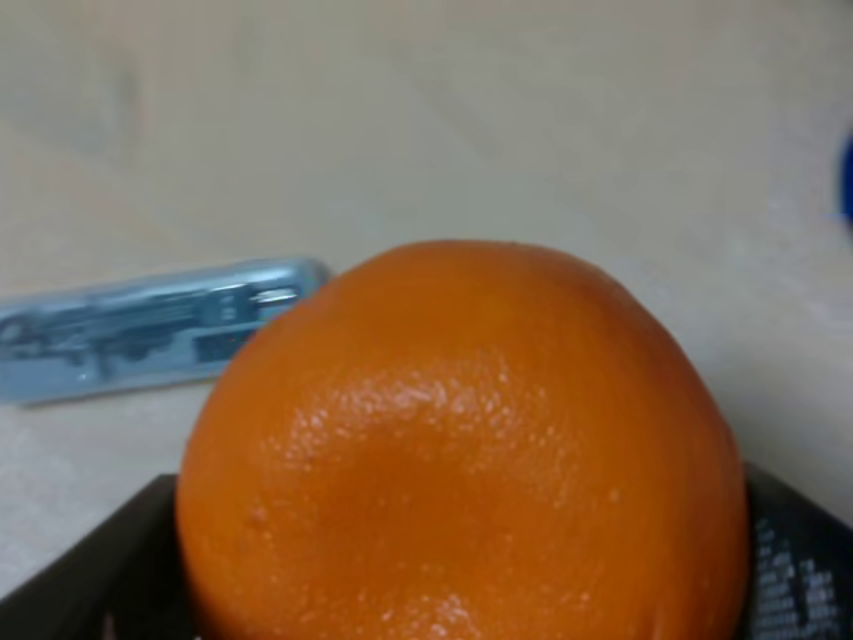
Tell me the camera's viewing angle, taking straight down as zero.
13 degrees.

